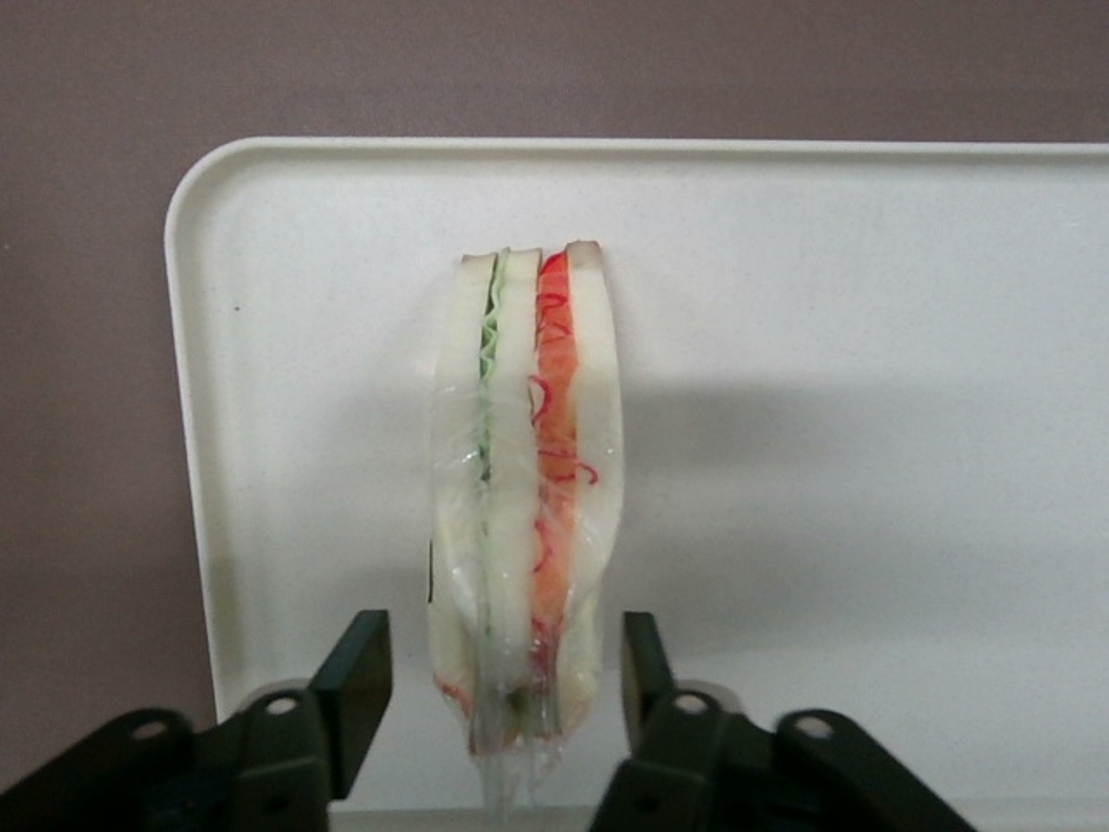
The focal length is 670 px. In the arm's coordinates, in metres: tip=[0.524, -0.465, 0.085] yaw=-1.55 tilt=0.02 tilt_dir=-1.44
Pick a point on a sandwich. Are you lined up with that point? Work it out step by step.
Sandwich: pixel (522, 487)
Spot straight below the gripper: (509, 640)
Error right in the picture ≈ 0.004 m
Error up in the picture ≈ 0.037 m
Picture right, in the arm's axes = (cos(yaw), sin(yaw)) = (cos(-1.55), sin(-1.55)) = (0.021, -1.000)
Picture up, in the arm's axes = (-sin(yaw), cos(yaw)) = (1.000, 0.021)
Move = error right × picture right + error up × picture up = 0.004 × (0.021, -1.000) + 0.037 × (1.000, 0.021) = (0.037, -0.003) m
New position = tip + move = (0.524, -0.465) + (0.037, -0.003) = (0.561, -0.468) m
Distance to move = √(0.037² + (-0.003)²) = 0.037 m
Lined up (within 0.02 m)? 0.037 ≥ 0.02, so no
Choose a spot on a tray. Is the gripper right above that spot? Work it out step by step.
Tray: pixel (832, 435)
Spot straight below the gripper: (509, 640)
Error right in the picture ≈ 0.112 m
Error up in the picture ≈ 0.034 m
Picture right, in the arm's axes = (cos(yaw), sin(yaw)) = (cos(-1.55), sin(-1.55)) = (0.021, -1.000)
Picture up, in the arm's axes = (-sin(yaw), cos(yaw)) = (1.000, 0.021)
Move = error right × picture right + error up × picture up = 0.112 × (0.021, -1.000) + 0.034 × (1.000, 0.021) = (0.036, -0.111) m
New position = tip + move = (0.524, -0.465) + (0.036, -0.111) = (0.560, -0.576) m
Distance to move = √(0.036² + (-0.111)²) = 0.117 m
Lined up (within 0.02 m)? 0.117 ≥ 0.02, so no
